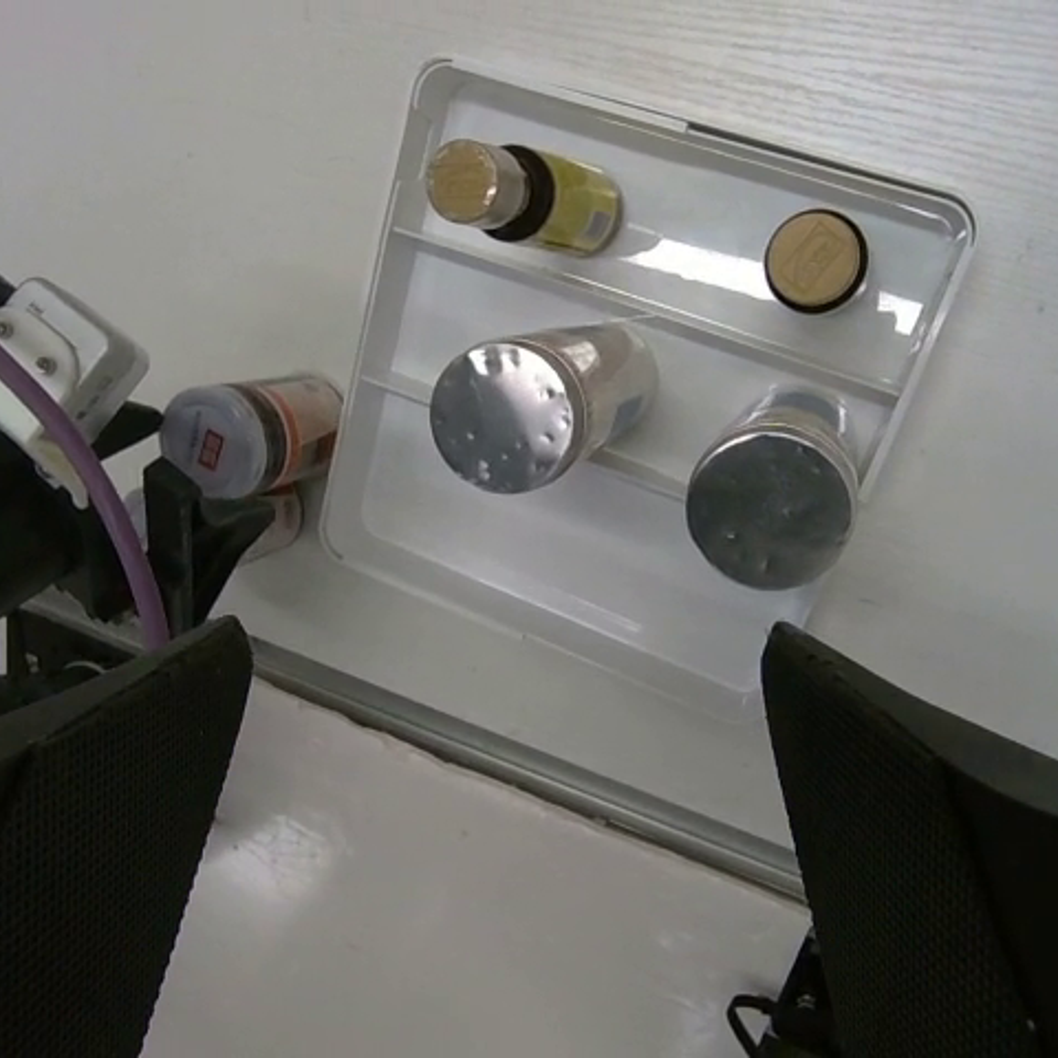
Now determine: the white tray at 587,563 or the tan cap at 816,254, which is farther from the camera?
The white tray

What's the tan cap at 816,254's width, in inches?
Approximately 1.2 in

